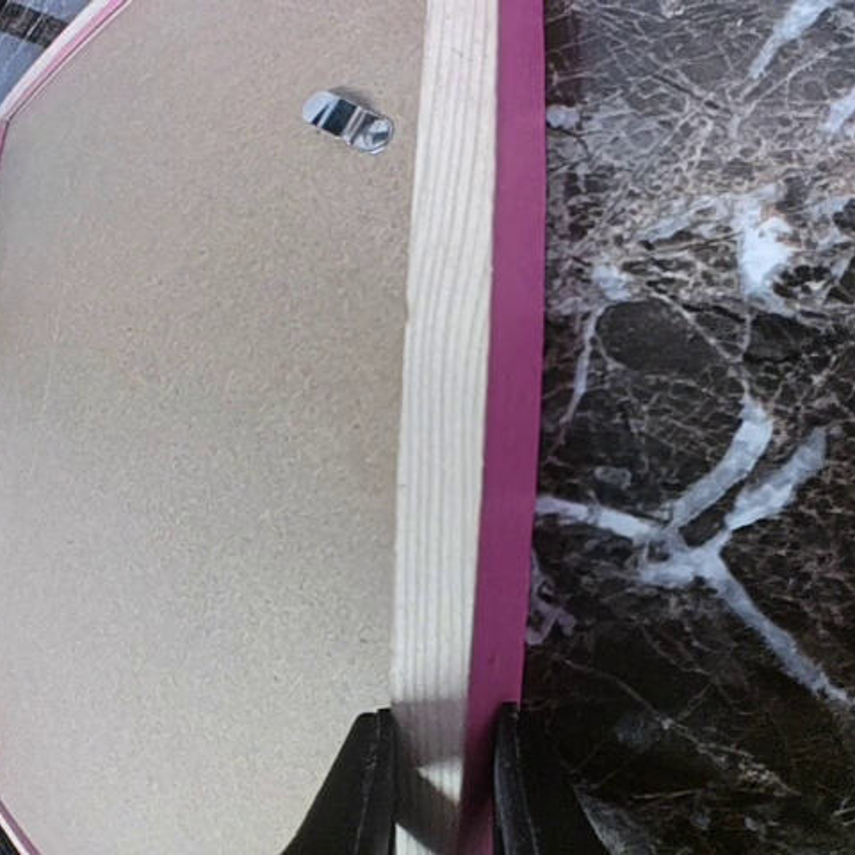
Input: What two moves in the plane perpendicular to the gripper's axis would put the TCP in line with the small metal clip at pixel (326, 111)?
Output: 2.5 cm left and 9.7 cm up
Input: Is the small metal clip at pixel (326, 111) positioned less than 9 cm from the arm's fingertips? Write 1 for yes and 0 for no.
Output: 0
